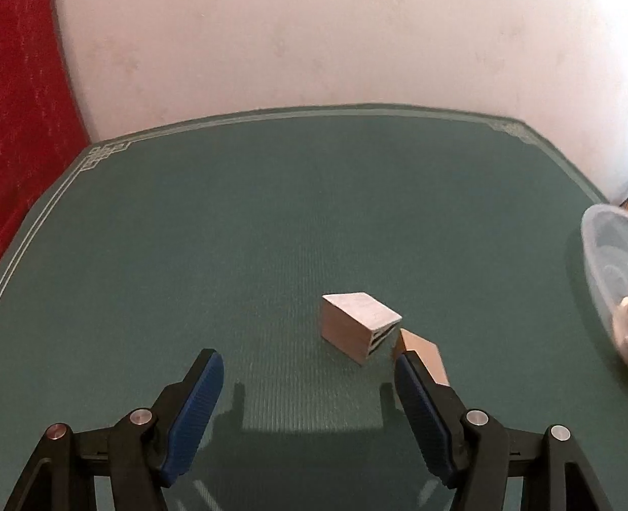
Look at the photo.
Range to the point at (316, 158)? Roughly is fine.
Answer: 12 inches or so.
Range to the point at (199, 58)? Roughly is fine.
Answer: 15 inches or so.
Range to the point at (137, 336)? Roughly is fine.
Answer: 7 inches or so.
